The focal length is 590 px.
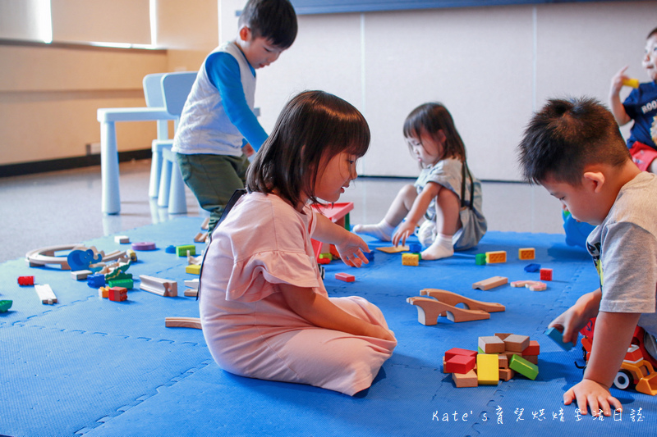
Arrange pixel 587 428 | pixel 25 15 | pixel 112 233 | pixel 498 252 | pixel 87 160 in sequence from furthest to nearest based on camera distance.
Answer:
pixel 87 160 → pixel 25 15 → pixel 112 233 → pixel 498 252 → pixel 587 428

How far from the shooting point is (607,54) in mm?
3482

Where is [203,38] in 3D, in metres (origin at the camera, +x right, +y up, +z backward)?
(-1.20, 1.73, -5.68)

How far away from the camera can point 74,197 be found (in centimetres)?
337

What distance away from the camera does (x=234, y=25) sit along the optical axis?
4.30 metres

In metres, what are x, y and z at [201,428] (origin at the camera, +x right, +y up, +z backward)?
(-0.20, -0.32, -0.91)

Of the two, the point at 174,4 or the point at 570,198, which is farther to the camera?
the point at 174,4

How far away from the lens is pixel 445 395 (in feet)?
3.32

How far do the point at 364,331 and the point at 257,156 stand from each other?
389 millimetres

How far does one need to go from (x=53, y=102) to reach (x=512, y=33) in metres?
3.28

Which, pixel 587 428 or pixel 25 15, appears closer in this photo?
pixel 587 428

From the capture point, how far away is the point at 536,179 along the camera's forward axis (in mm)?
995

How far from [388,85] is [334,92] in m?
0.40

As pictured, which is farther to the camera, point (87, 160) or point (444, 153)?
point (87, 160)

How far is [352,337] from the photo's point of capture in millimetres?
1064

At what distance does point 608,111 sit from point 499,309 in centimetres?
61

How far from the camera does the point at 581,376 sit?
3.49 feet

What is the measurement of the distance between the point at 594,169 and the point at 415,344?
0.51 meters

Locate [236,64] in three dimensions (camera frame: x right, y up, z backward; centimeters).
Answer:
(-30, 50, -190)

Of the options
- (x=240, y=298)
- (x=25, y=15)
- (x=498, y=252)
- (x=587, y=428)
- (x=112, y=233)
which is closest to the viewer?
(x=587, y=428)

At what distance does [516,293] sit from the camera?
1.59 meters

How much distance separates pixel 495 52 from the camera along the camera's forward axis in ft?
12.2

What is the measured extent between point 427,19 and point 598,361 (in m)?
3.27
